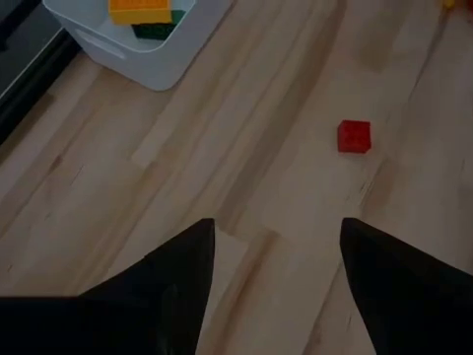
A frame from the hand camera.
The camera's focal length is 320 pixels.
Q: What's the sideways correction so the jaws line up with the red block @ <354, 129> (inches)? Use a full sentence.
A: Relative to the jaws, the side-to-side position of the red block @ <354, 129> is 4.1 in to the right.
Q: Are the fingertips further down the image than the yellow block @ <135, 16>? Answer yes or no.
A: Yes.
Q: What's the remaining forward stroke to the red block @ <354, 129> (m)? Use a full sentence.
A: Only counting the approach direction, the red block @ <354, 129> is forward of the fingertip plane by 0.260 m.
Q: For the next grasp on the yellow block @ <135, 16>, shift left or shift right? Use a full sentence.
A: To bring the tool in line with the yellow block @ <135, 16>, nudge it left.
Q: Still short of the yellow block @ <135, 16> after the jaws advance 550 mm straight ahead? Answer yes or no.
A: no
